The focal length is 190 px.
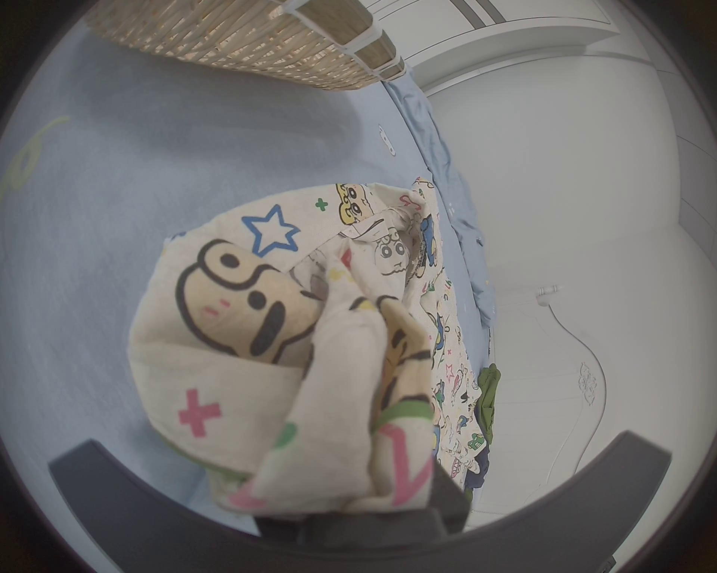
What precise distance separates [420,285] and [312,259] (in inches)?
3.63

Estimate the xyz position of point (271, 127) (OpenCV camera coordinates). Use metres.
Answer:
(-0.049, -0.091, 0.085)

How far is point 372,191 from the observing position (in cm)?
15.2

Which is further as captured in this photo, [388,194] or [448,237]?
[448,237]

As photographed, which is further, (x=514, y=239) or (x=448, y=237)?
(x=514, y=239)

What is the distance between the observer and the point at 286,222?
0.082m

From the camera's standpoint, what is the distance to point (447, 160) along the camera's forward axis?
48.7 centimetres

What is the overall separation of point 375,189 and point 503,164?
1574 mm

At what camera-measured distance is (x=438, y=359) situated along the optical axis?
0.668ft

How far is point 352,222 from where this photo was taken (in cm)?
12.0

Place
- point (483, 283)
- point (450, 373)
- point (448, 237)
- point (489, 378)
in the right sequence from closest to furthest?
point (450, 373), point (448, 237), point (489, 378), point (483, 283)

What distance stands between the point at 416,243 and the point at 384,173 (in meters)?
0.098

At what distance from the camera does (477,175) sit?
1192mm

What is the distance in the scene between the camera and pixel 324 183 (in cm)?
11.2

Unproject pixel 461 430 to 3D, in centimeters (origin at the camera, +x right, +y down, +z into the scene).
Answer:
(20.1, 27.9, 29.2)

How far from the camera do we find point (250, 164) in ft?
0.244

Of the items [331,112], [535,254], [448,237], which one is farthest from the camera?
[535,254]

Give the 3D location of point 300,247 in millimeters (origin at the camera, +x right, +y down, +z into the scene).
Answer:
(-27, -18, 88)

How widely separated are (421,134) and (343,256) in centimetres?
55.4

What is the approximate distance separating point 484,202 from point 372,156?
159.4 centimetres

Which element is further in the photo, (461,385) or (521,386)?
(521,386)

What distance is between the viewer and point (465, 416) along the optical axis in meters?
0.293

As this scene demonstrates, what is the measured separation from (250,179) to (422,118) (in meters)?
0.605
